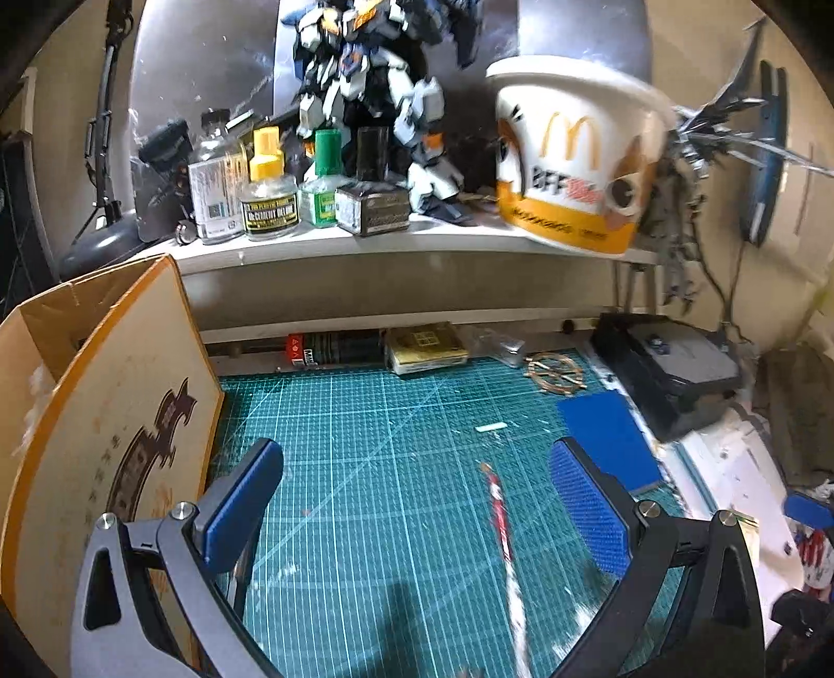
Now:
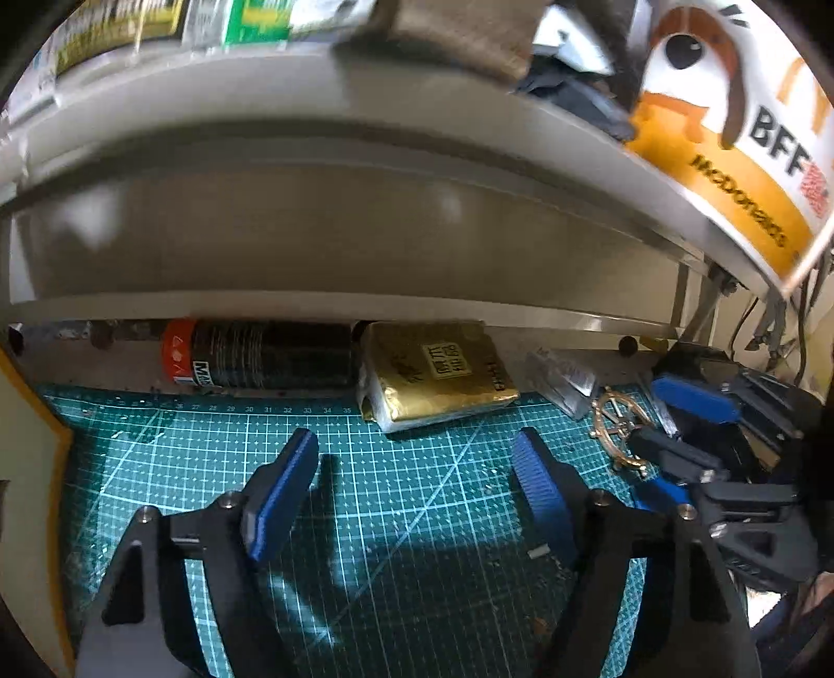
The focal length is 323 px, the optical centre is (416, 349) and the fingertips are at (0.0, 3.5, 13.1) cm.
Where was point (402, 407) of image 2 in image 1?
[401, 359]
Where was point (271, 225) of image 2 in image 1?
[333, 287]
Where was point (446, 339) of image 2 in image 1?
[427, 330]
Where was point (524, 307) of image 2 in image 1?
[479, 310]
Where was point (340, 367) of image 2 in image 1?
[375, 347]
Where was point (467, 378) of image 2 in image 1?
[437, 345]
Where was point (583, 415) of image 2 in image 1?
[519, 366]
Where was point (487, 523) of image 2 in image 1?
[453, 413]
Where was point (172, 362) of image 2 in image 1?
[292, 352]
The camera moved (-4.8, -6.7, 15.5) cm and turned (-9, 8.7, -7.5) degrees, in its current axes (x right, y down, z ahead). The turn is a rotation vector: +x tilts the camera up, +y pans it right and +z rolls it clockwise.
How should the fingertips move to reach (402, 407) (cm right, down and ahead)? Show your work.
Same point in image 1: (401, 359)
Lens distortion: small
With the camera's turn undone = (401, 359) rotated by (9, -8.7, 7.5) degrees = (353, 302)
Parallax in y = 302 - 407 = -105 px
Pixels from centre = 302 - 349 = -47 px
Depth = (focal length * move down - pixels from centre * move ahead) / parallax = (323 * (-6.7) - (-47) * 15.5) / (-105) = (-2164.1 - (-728.5)) / (-105) = -1435.6 / (-105) = 13.7 cm
Right of the camera = (x - centre x) * depth / focal length = (402 - 416) * 13.7 / 323 = -0.6 cm
Down from the camera = (y - centre y) * depth / focal length = (407 - 349) * 13.7 / 323 = 2.5 cm
Offset = (right, down, depth) - fingertips = (-0.6, 2.5, 13.7) - (0.0, 3.5, 13.1) = (-0.6, -1.0, 0.6) cm
Between the fingers? maybe
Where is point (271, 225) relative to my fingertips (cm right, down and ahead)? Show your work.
Same point in image 1: (333, 287)
Lens distortion: too large to triangulate
Depth ≈ 15.7 cm
Right of the camera ≈ -8.0 cm
Down from the camera ≈ -6.9 cm
Offset = (right, down, depth) - fingertips = (-8.0, -6.9, 15.7) - (0.0, 3.5, 13.1) = (-8.0, -10.4, 2.6) cm
Between the fingers? no
